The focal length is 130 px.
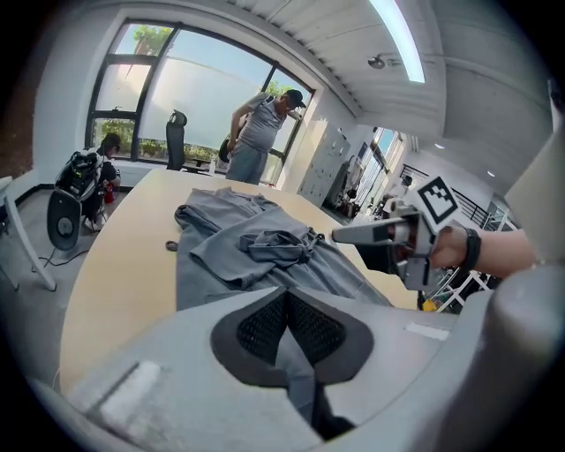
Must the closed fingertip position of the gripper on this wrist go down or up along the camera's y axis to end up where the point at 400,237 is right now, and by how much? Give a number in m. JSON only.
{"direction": "up", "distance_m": 0.034}

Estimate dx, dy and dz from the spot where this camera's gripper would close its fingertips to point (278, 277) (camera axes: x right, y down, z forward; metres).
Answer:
(-0.019, 0.053, 0.137)

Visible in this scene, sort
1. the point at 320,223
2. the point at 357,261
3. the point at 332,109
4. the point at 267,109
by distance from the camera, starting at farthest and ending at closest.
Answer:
the point at 332,109
the point at 267,109
the point at 320,223
the point at 357,261

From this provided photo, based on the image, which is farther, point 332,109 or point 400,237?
point 332,109

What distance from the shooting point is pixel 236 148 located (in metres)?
1.126

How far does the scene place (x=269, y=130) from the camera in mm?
1145

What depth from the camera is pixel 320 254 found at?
0.363m

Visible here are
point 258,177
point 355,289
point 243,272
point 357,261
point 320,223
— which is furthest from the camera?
point 258,177

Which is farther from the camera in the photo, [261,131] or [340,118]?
[340,118]

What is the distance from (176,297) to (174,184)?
453mm

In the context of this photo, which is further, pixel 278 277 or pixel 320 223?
pixel 320 223

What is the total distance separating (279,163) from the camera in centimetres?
255.7

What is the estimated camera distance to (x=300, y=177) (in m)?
2.137

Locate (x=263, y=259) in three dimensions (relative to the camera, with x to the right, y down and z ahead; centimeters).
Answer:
(-4.2, 7.5, 26.3)

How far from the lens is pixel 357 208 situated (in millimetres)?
3659

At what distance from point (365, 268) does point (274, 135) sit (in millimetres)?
1377

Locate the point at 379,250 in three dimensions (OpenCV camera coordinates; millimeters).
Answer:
(144, 41, 175)

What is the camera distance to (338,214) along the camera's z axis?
10.511ft

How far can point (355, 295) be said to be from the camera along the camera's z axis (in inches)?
10.67

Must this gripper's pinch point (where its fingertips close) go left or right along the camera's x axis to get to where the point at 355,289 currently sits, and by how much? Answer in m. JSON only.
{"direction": "right", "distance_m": 0.170}

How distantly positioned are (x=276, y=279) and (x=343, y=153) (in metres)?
2.732

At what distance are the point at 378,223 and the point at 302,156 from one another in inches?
89.17

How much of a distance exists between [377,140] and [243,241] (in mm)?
5553

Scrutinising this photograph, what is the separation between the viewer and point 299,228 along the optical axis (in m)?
0.423

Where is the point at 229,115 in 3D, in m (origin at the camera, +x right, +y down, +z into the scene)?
(-0.846, -1.662, 1.630)

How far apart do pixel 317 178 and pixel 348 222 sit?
145.2cm

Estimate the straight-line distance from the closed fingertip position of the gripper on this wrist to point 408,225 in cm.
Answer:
16.2
